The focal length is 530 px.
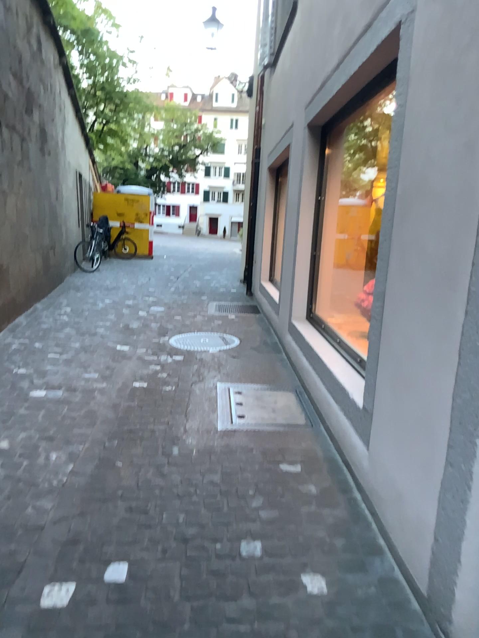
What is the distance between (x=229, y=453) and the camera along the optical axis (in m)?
2.81

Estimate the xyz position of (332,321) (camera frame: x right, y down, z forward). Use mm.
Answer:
(749, 76, 4254)

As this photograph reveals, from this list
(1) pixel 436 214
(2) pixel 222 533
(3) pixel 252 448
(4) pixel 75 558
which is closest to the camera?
(1) pixel 436 214

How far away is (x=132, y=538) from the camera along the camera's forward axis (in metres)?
2.08

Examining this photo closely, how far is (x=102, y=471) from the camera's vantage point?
8.57ft

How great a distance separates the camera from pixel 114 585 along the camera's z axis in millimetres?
1804

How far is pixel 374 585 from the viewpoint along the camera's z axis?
182 centimetres

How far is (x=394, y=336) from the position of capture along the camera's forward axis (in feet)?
6.86

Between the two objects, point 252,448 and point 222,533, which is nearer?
point 222,533

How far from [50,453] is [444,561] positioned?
2.00m

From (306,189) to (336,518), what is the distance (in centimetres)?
328

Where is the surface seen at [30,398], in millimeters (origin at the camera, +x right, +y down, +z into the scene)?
(-1381, 575, 3508)

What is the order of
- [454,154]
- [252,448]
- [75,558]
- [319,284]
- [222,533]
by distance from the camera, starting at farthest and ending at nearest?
[319,284] → [252,448] → [222,533] → [75,558] → [454,154]

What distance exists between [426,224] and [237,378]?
100.0 inches

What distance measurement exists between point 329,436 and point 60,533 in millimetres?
1593

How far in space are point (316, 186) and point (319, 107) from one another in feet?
3.07

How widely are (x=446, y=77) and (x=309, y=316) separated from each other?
329 cm

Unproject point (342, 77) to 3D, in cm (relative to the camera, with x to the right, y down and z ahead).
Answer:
(62, -141, 318)

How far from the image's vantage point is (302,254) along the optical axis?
194 inches

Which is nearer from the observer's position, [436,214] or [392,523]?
[436,214]

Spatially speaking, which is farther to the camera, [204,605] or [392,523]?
[392,523]

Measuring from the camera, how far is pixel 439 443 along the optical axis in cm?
163

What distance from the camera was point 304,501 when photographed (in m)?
2.36
